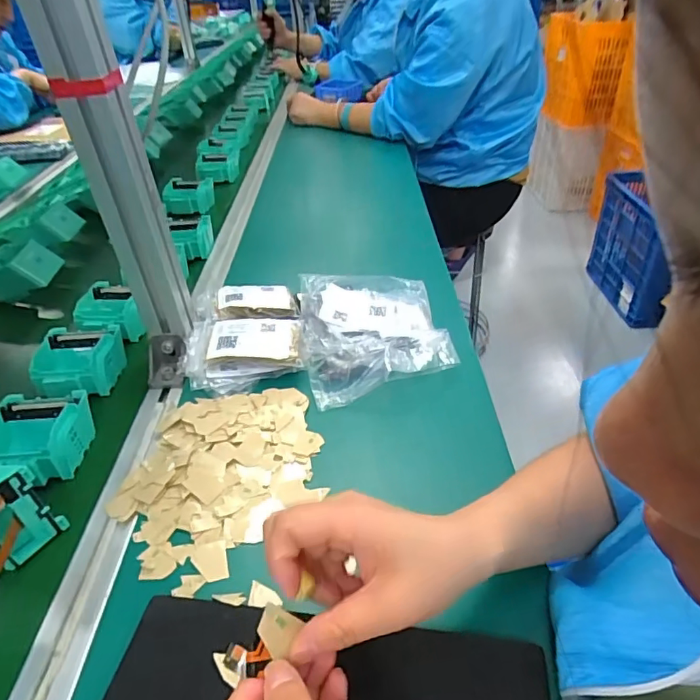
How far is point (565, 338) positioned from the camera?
2.024m

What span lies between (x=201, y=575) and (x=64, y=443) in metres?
0.177

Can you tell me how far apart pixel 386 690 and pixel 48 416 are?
1.213ft

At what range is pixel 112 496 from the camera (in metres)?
0.407

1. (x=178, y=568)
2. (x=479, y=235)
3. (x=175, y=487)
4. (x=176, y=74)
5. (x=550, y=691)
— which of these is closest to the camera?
(x=550, y=691)

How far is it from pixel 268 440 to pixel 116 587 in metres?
0.156

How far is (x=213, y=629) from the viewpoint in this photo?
0.304 m

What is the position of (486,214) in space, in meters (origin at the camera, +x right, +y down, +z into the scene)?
(0.356, -0.345, 1.314)

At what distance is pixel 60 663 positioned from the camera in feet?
1.004

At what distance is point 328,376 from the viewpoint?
0.494m

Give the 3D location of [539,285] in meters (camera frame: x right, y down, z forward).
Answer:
(0.827, -0.272, 2.183)

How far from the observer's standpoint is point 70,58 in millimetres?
384

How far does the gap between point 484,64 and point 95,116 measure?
892 millimetres

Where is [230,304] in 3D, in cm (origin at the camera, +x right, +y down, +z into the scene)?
(-13.4, -4.9, 57.8)

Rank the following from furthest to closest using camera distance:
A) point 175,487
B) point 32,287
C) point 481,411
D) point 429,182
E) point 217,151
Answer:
point 429,182, point 217,151, point 32,287, point 481,411, point 175,487

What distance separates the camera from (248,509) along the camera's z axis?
0.388 metres

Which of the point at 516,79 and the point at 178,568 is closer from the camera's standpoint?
the point at 178,568

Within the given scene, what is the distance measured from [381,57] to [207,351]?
1310 millimetres

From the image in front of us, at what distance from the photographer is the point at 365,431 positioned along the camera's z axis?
0.459 meters

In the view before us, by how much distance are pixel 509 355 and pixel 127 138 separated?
175.3 centimetres

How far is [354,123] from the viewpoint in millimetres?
1262

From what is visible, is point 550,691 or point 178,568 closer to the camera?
point 550,691
